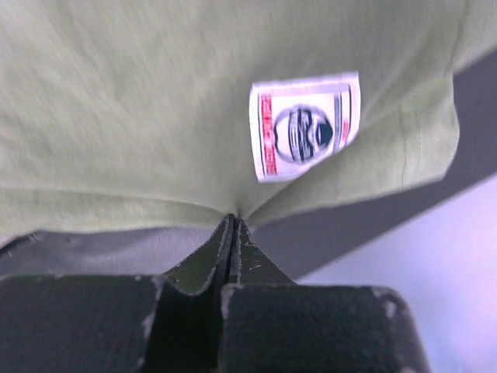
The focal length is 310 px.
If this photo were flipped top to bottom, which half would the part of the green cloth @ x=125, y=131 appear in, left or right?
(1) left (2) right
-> 1
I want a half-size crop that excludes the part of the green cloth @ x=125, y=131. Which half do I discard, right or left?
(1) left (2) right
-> 1
